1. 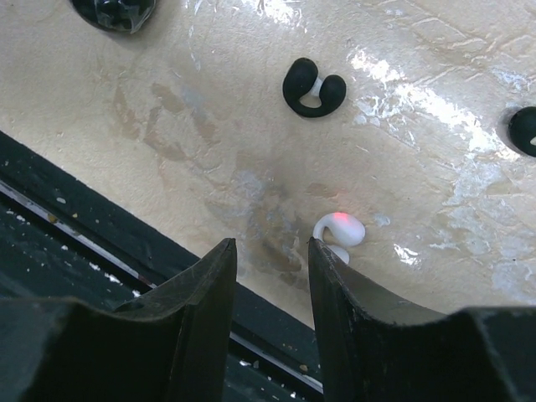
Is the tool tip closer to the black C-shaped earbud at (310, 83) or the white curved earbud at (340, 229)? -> the white curved earbud
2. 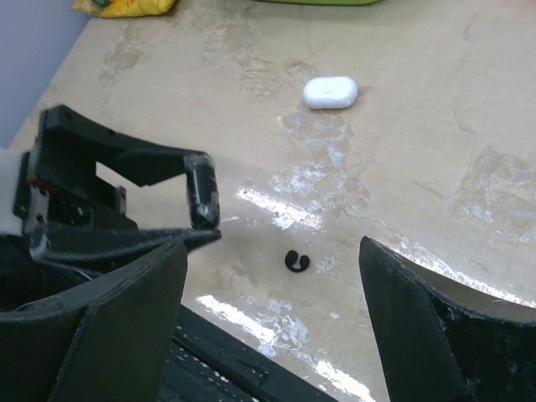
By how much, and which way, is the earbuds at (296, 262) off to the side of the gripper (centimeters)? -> right by 2.6cm
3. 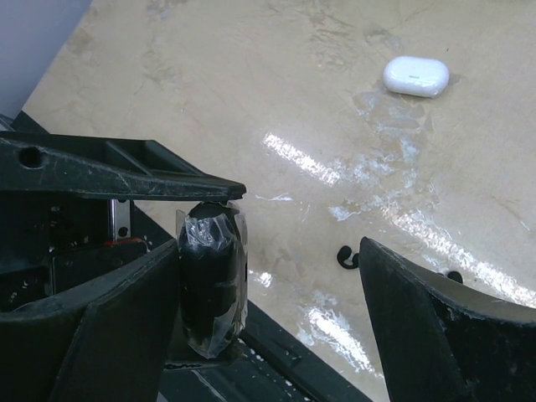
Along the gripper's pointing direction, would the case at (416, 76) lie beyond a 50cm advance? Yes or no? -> no
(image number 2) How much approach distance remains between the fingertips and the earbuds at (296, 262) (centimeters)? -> ~10.4cm
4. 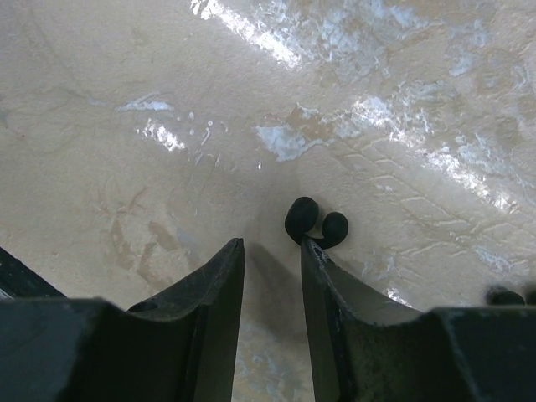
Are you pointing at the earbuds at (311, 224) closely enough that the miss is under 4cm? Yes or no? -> yes
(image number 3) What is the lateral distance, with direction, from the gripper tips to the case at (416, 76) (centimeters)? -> right by 15.1cm
